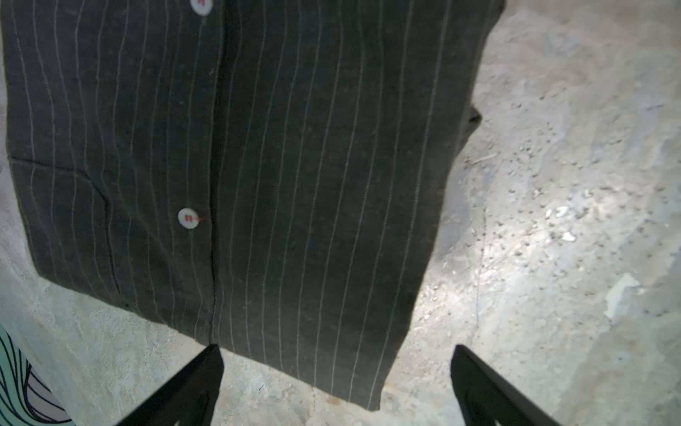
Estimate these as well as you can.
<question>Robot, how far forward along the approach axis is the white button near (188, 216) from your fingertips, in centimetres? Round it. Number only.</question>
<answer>6</answer>
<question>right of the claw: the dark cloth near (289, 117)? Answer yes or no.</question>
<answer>no</answer>
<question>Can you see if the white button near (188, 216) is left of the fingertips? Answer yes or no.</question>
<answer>yes</answer>
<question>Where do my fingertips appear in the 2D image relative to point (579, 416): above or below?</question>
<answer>above</answer>
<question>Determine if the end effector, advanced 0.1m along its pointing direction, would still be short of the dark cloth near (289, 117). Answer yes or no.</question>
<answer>no</answer>
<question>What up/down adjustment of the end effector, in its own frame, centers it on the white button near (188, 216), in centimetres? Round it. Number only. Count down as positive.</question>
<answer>-3</answer>
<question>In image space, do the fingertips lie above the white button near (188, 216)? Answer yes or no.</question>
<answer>no</answer>
